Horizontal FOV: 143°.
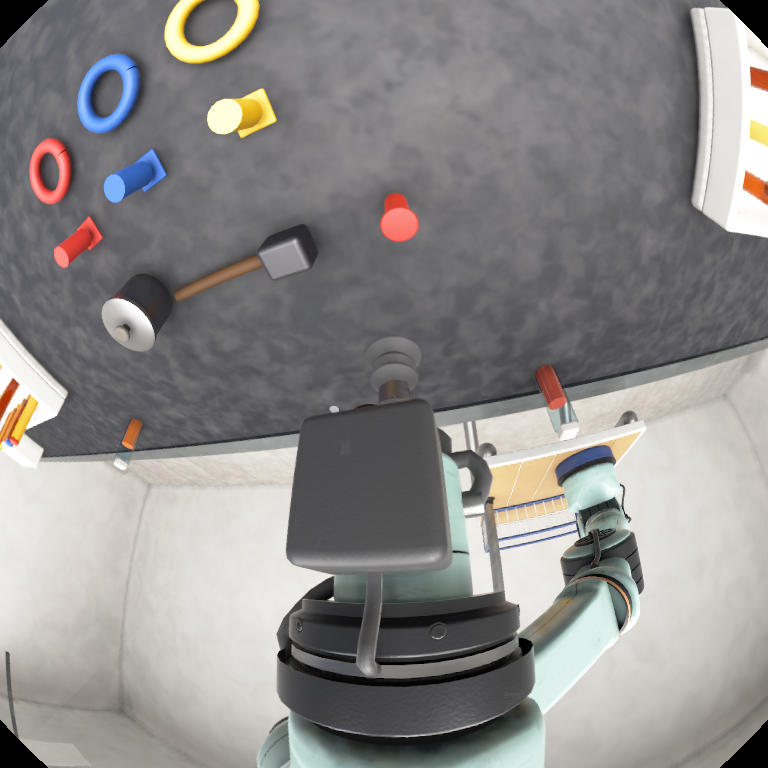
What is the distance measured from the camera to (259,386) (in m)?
0.582

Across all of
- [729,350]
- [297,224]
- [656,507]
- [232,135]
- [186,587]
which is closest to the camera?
[232,135]

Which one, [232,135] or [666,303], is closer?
[232,135]

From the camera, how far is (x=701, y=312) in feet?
1.341

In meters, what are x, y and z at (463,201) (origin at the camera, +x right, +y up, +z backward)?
(0.096, 0.221, -0.319)

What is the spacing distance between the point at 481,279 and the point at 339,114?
0.944ft

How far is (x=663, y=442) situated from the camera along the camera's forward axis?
230.9cm

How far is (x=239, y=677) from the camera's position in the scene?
1.879 meters

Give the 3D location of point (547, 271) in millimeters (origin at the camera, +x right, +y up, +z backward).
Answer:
(241, 166, -389)

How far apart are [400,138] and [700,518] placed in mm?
3812

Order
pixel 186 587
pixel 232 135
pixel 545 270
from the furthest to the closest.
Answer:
pixel 186 587, pixel 545 270, pixel 232 135

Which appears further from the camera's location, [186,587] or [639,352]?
[186,587]

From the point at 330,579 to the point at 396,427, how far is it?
5.3 centimetres

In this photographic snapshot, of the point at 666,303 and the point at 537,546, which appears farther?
the point at 537,546

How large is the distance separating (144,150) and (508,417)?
8.201ft

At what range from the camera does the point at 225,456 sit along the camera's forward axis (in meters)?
2.794

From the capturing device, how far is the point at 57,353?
46.6cm

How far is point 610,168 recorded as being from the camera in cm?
25.2

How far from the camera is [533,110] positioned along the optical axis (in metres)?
0.218

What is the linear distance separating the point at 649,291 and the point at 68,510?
5.299 m

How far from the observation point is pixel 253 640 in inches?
85.26

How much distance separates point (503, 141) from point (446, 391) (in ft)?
1.492

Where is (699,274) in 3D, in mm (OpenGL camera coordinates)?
(614, 213, -342)
